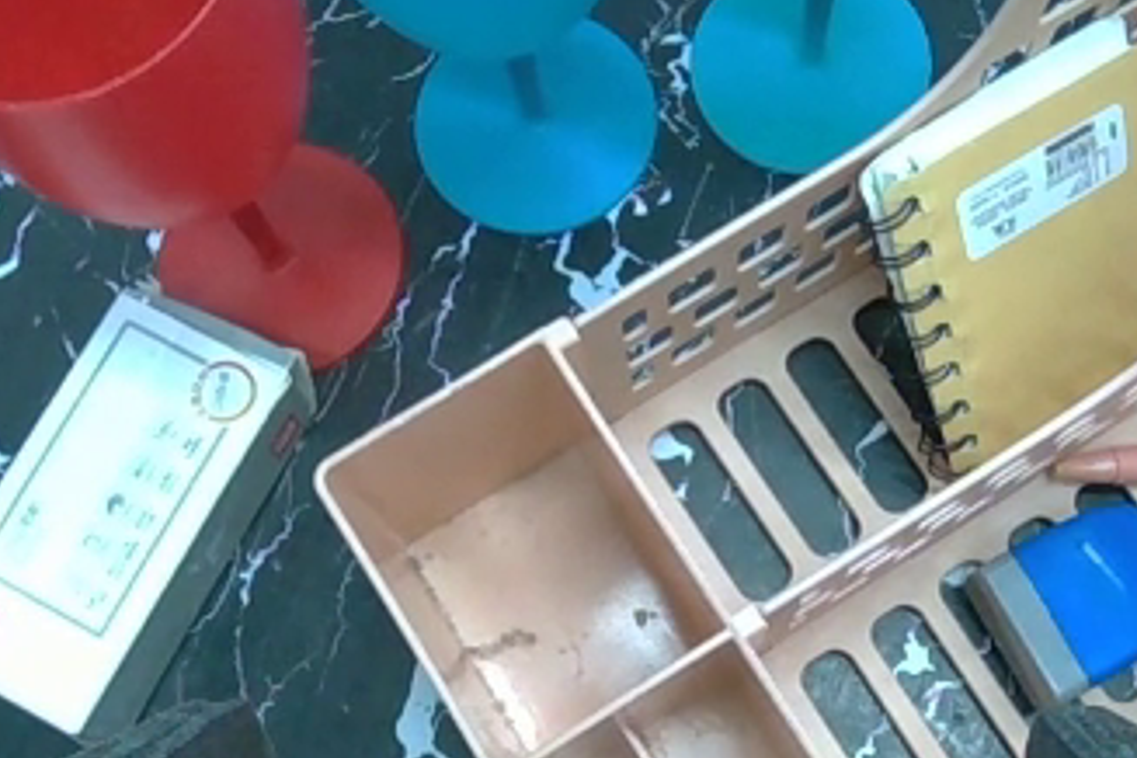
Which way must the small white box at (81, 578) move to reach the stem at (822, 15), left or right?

right

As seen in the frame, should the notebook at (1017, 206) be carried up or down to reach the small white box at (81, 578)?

down

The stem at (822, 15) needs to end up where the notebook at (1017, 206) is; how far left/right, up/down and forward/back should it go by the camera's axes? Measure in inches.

1.7 in to the right / 2.8 in down / 2.1 in back

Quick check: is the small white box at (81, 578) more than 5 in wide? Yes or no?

no

